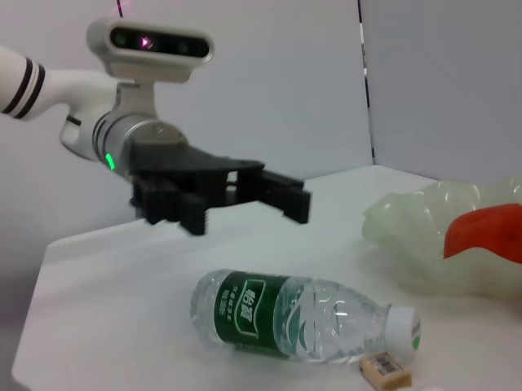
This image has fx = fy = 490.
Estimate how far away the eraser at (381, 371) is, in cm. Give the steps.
Physical span ≈ 3.4 cm
Edge pixels: (360, 371), (409, 371)
Apparent span = 409 - 360 = 49 px
Distance from the camera = focal length * physical span / apparent span = 490 * 3.4 / 49 = 34.0 cm
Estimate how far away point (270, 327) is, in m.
0.36
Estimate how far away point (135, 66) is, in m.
0.34
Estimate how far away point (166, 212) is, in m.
0.26
